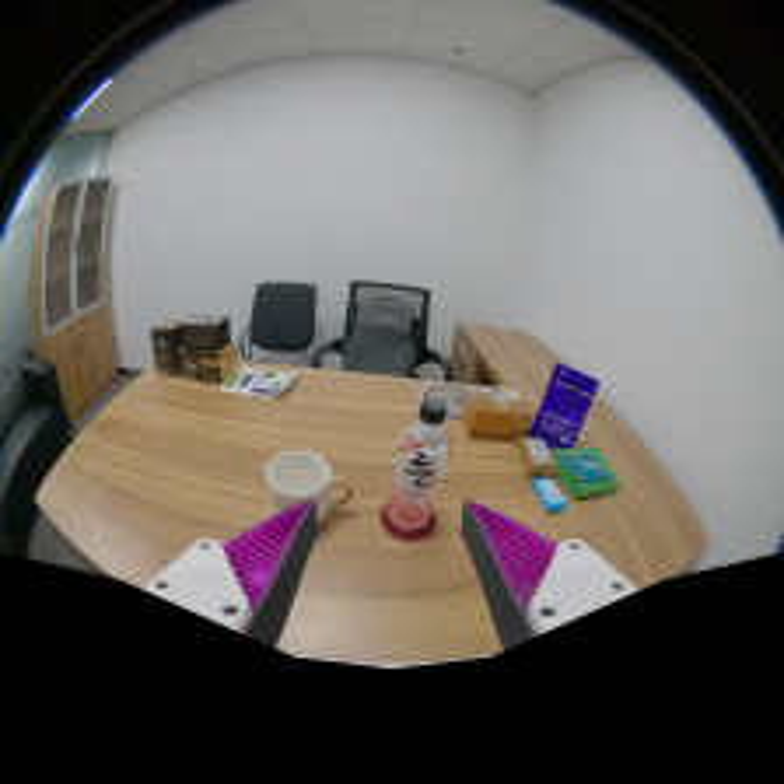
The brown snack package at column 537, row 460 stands 3.2cm high.
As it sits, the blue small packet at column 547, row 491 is 2.3cm tall.
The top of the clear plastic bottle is 21.4cm above the work surface.
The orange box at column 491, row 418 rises 7.6cm from the work surface.
